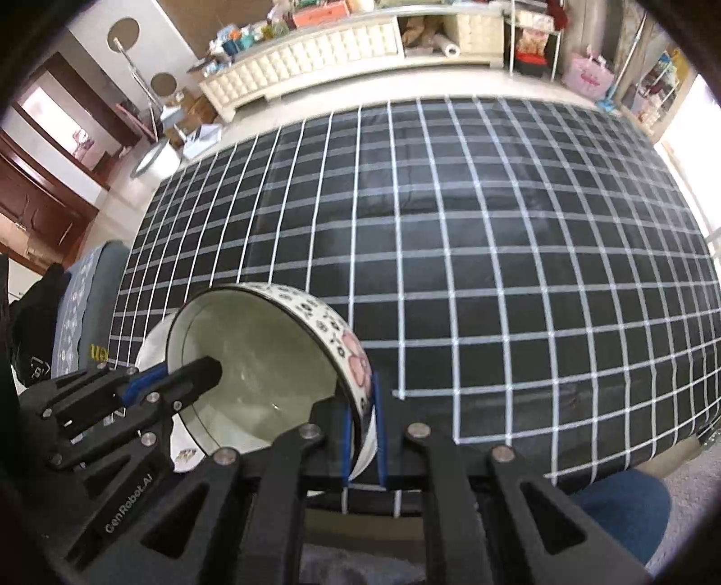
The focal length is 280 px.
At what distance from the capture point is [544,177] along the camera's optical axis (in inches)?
10.91

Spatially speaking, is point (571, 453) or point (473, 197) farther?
point (473, 197)

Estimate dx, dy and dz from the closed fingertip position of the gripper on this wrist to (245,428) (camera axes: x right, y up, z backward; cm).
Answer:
(-7.0, -3.7, -1.3)

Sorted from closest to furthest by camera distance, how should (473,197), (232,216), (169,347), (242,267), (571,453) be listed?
(169,347) < (571,453) < (473,197) < (242,267) < (232,216)

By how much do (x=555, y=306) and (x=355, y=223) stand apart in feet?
0.794

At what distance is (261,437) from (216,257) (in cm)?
29.9

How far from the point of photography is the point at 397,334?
26.4 centimetres

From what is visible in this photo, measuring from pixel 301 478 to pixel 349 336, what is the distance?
61 mm

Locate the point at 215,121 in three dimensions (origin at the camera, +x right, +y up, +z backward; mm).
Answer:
(-1021, 1283, -1404)

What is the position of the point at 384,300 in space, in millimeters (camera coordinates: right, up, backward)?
(23, 5, -278)

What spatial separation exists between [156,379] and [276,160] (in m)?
0.394

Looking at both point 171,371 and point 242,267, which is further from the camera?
point 242,267

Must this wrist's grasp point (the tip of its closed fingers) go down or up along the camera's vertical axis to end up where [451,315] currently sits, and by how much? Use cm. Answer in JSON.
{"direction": "up", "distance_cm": 2.7}

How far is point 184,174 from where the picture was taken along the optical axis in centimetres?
47.3

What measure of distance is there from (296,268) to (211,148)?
1.539 metres

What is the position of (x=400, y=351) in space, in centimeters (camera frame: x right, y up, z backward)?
(3.8, -4.4, -25.8)

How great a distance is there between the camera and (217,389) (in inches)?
5.66

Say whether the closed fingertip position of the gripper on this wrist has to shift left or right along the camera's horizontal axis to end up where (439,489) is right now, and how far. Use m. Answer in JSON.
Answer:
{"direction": "right", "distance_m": 0.018}

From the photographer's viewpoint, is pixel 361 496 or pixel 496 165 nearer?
pixel 361 496

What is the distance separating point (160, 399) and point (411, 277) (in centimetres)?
24.3

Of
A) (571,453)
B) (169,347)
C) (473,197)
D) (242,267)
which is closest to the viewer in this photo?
(169,347)

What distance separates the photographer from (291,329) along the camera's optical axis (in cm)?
14.8

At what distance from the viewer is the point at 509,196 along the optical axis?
281mm

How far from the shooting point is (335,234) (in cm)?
31.7

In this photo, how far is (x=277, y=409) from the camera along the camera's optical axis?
0.153 meters

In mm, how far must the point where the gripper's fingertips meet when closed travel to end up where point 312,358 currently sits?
36

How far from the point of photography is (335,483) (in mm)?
66
